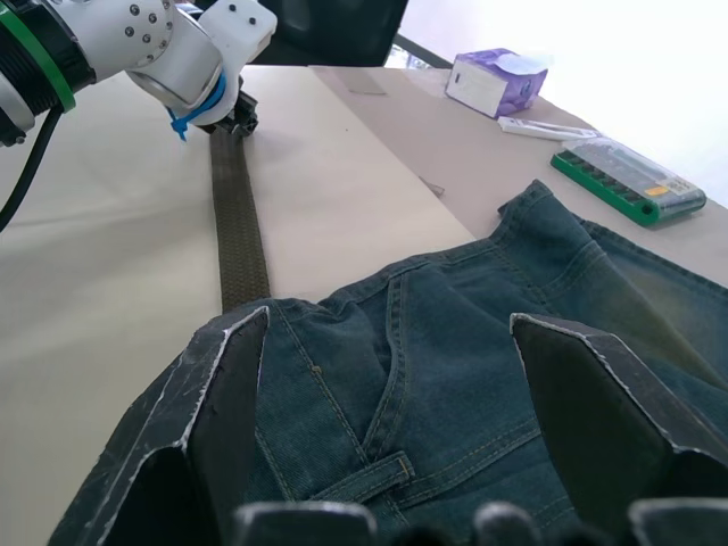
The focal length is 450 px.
Measure the surface at (216,151) to the surface at (570,120), straight line.
They're about 54.0 centimeters apart.

Any idea how far the surface at (446,242) is from the surface at (380,456)?
Roughly 21.1 centimeters.

How far would I have to move to get from the surface at (82,239) to the surface at (557,253) in a straight line?
Just about 34.7 centimeters.

Which is farther from the spot the photo was taken from, the surface at (380,456) or the surface at (557,253)?
The surface at (557,253), I'd say.

Compute the depth of the surface at (216,151) in camera coordinates.
Approximately 41.5 centimeters.

